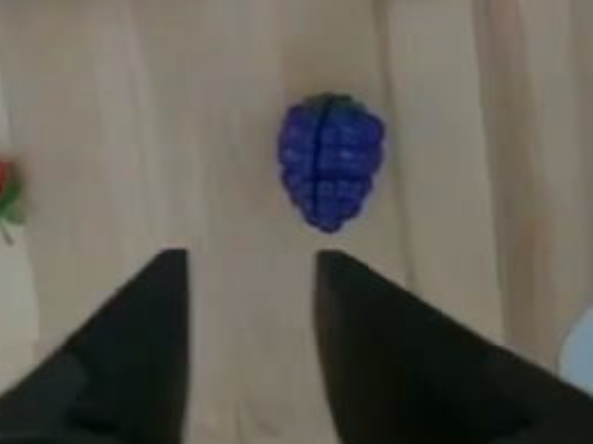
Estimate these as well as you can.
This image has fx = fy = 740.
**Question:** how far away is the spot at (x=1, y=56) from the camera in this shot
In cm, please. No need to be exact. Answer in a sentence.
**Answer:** It's roughly 35 centimeters from the lens.

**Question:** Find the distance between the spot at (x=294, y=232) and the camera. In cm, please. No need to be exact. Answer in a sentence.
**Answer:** The depth is 38 centimeters.

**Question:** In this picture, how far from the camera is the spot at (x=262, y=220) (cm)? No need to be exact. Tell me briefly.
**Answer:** Roughly 38 centimeters.

